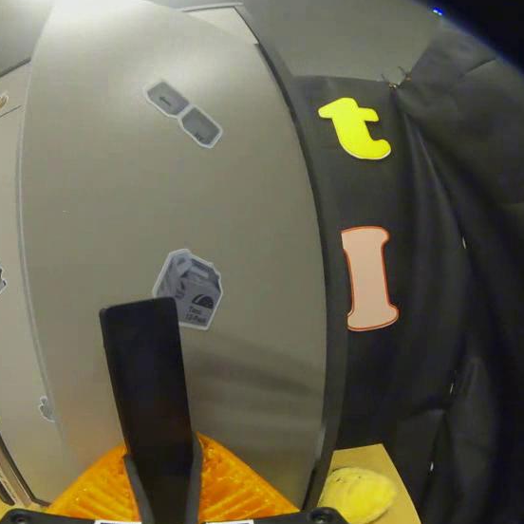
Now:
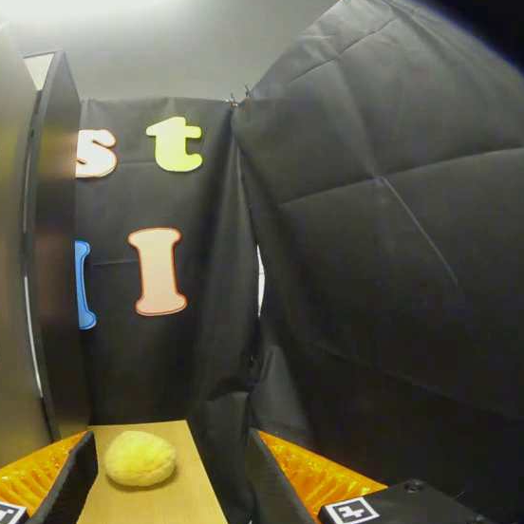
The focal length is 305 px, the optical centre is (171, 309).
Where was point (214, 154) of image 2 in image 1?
[397, 140]
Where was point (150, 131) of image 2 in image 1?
[324, 113]
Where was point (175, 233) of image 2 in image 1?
[383, 233]
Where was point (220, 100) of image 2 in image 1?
[374, 80]
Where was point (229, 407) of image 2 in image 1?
[424, 427]
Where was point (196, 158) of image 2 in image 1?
[382, 144]
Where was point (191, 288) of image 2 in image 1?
[400, 296]
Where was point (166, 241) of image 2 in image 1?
[375, 242]
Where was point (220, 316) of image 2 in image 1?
[428, 327]
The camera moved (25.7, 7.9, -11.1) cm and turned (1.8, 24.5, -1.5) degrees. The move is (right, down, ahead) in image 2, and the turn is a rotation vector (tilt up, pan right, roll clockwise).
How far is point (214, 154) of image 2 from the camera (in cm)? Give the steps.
Same point in image 1: (397, 140)
Lens distortion: too large to triangulate
Depth by eye ≈ 101.3 cm
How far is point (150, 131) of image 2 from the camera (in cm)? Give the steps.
Same point in image 1: (324, 113)
Lens distortion: too large to triangulate
Depth by eye ≈ 98.7 cm
